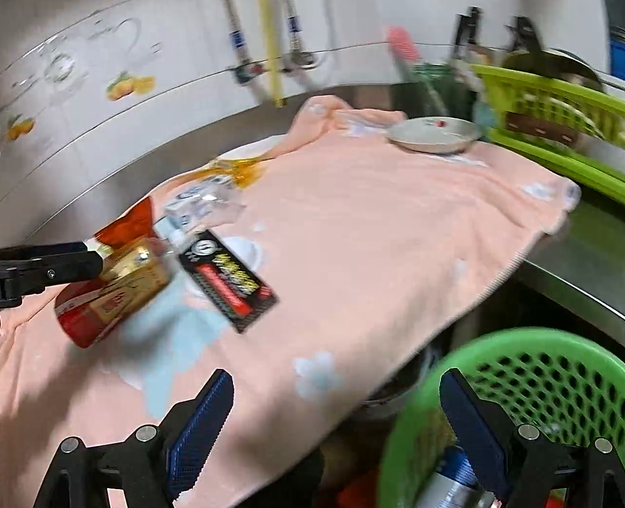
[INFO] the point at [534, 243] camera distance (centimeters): 26.1
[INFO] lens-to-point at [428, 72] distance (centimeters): 55.0
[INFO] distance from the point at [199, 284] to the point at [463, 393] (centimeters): 23.2
